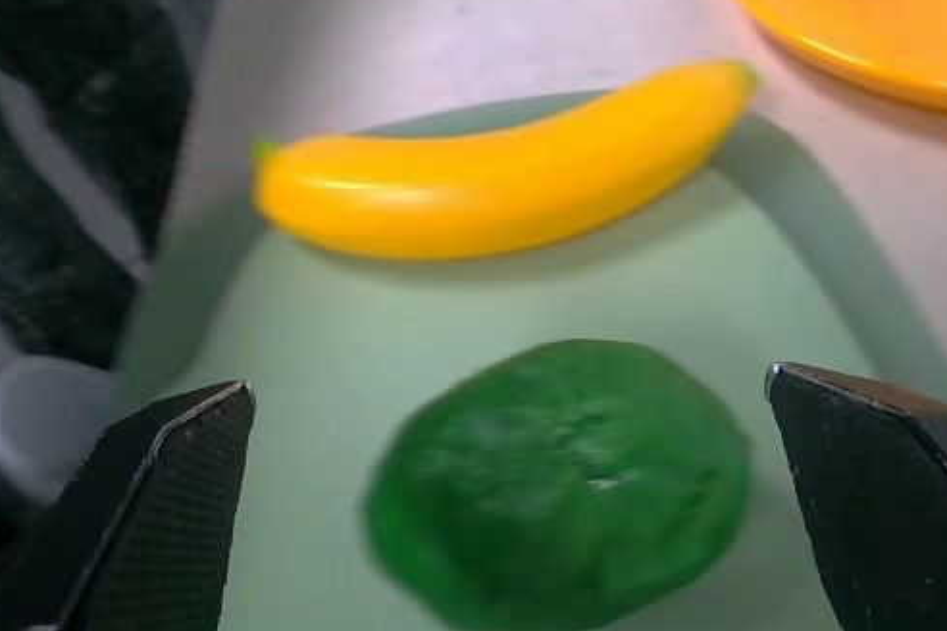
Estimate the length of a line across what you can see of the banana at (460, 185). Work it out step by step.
True size ~ 12.7 cm
Endpoints: (274, 221), (726, 134)
Size in pixels = sqrt((726 - 274)**2 + (221 - 134)**2) = 460 px
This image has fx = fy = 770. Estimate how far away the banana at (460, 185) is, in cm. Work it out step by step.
Depth = focal length * true size / size in pixels = 770 * 12.7 / 460 = 21.3 cm
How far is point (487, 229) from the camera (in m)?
0.199
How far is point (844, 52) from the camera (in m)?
0.219
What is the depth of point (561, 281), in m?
0.207
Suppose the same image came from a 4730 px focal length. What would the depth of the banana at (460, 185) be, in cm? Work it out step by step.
Depth = focal length * true size / size in pixels = 4730 * 12.7 / 460 = 130.6 cm
